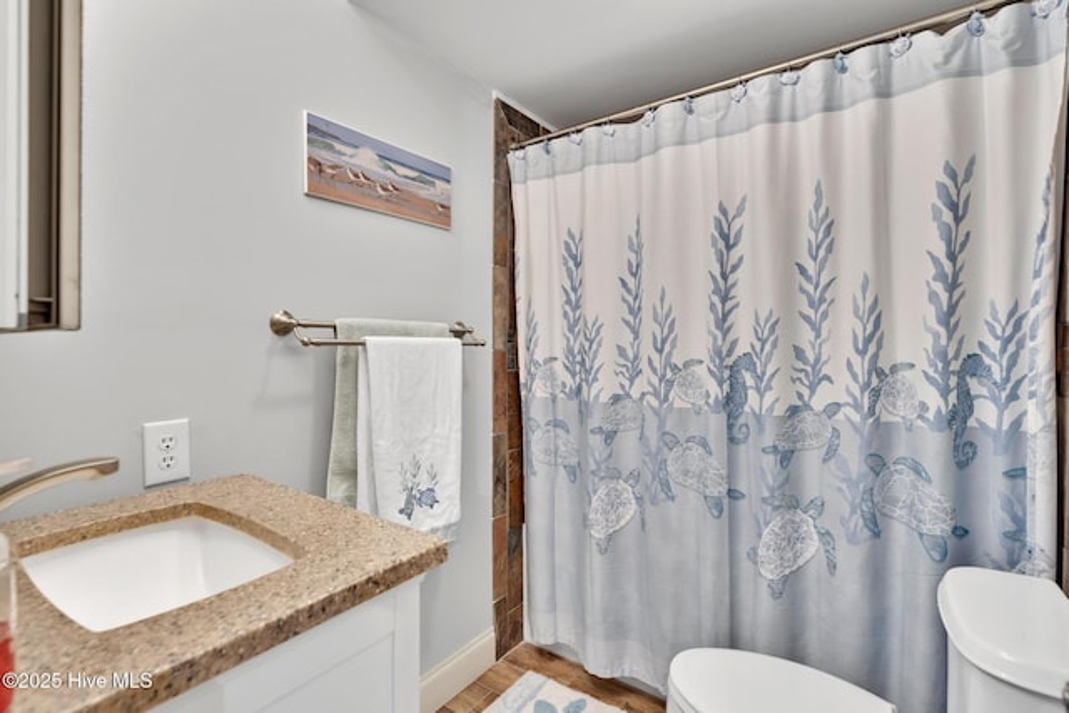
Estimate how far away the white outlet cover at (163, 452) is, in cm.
103.0
